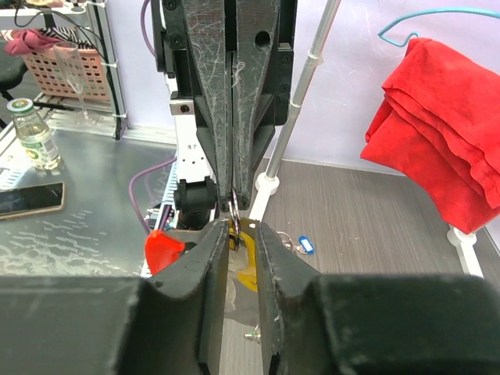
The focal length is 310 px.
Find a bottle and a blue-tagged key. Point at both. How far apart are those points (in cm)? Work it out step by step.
Bottle: pixel (33, 133), depth ≈ 66.6 cm
Blue-tagged key: pixel (305, 241), depth ≈ 70.0 cm
Offset across the image ≈ 64.7 cm
Depth offset = 70.0 - 66.6 = 3.4 cm
Distance = √(offset across the image² + depth offset²) = √(64.7² + 3.4²) = 64.8 cm
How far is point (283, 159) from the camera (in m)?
0.938
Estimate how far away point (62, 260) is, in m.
0.599
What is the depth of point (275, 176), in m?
0.772
